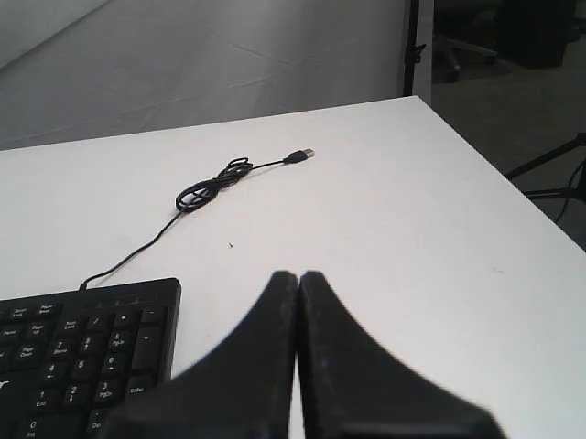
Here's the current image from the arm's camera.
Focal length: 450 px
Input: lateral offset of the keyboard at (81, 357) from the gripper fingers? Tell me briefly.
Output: About 129 millimeters left.
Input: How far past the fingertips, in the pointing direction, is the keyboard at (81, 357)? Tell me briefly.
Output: Approx. 128 millimeters.
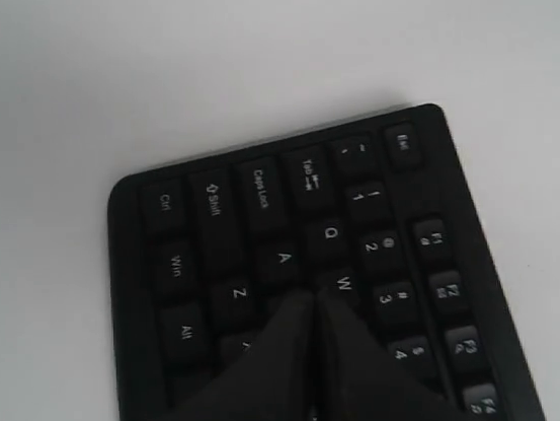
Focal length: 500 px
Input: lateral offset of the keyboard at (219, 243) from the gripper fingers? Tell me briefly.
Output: About 34 millimeters left.
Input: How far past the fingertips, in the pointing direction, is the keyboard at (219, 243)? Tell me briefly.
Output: Approx. 71 millimeters.
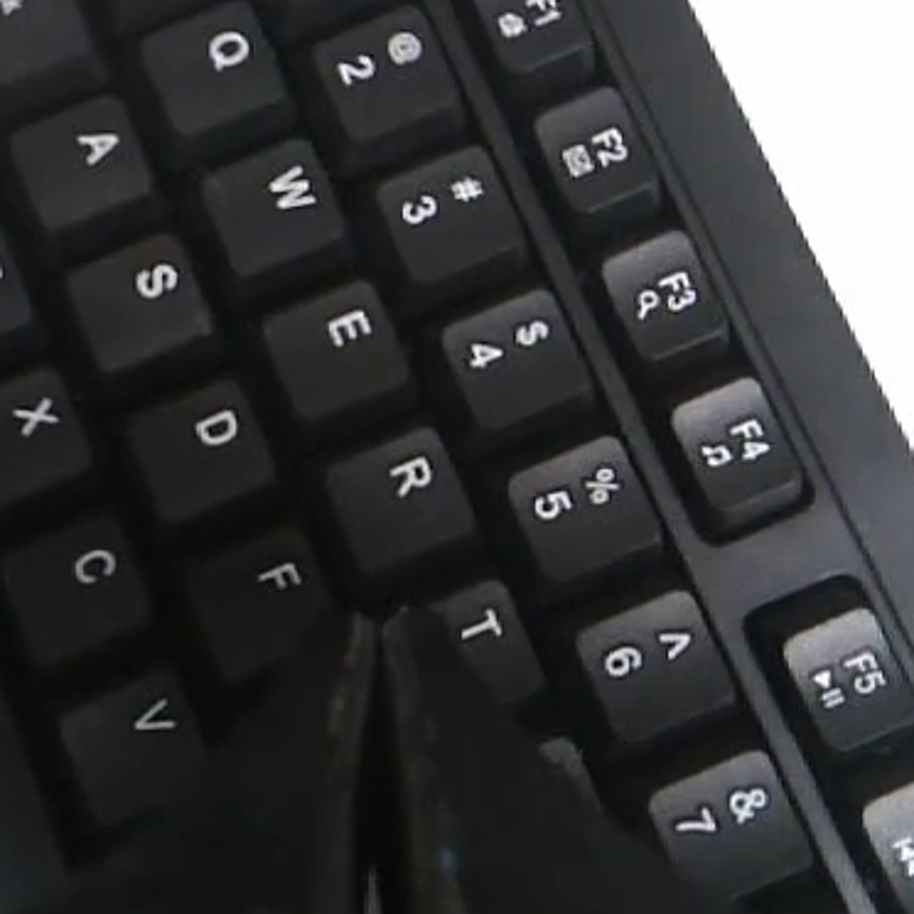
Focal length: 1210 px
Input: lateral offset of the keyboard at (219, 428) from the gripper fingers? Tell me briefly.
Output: About 18 millimeters left.
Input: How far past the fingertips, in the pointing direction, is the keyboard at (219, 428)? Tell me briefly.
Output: Approx. 32 millimeters.
